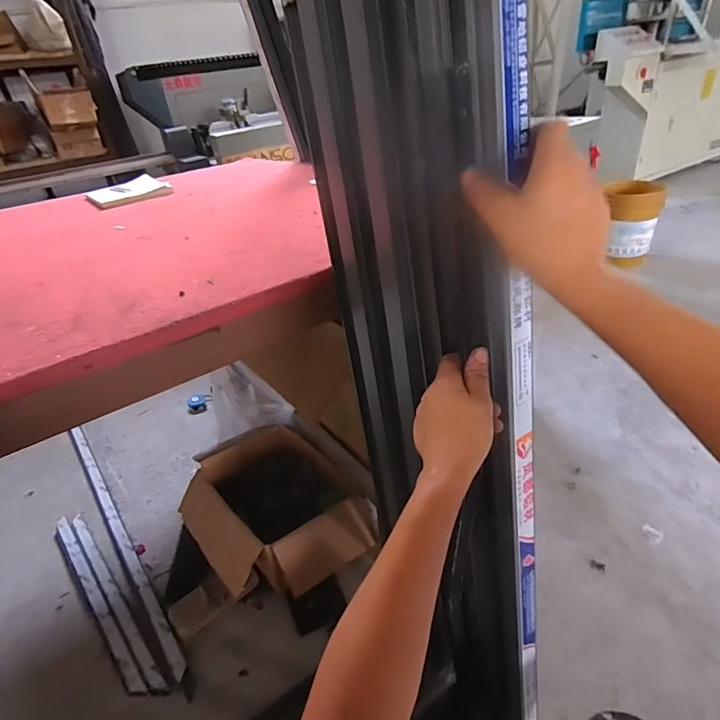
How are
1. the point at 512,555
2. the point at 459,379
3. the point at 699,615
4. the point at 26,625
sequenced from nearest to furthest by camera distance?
1. the point at 459,379
2. the point at 512,555
3. the point at 699,615
4. the point at 26,625

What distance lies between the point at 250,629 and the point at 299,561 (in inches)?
7.98

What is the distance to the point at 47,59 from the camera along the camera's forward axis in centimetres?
209.9

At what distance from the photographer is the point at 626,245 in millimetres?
2428

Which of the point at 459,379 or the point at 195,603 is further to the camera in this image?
the point at 195,603

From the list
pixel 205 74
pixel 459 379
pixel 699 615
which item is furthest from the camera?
pixel 205 74

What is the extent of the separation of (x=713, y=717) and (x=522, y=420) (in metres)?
0.783

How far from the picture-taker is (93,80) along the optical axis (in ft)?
7.247

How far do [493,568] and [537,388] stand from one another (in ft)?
3.418

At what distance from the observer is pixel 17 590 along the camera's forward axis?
1.090 metres

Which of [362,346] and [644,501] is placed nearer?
[362,346]

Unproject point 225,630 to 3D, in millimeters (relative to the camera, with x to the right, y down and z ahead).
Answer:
(-289, 581, 953)

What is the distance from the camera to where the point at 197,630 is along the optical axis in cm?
94.3

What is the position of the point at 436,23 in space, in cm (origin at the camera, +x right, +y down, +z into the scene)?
(5.9, -25.9, 35.0)

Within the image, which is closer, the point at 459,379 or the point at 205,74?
the point at 459,379

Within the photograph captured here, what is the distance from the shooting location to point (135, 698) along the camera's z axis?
0.885m

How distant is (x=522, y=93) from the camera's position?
343 millimetres

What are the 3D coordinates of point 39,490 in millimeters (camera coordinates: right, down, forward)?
(-1099, 448, 1504)

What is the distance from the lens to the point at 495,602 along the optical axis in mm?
622

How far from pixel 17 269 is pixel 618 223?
8.525 ft

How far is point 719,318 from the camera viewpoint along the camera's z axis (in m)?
2.002

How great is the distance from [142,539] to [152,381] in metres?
0.883

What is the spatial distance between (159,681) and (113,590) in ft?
0.917
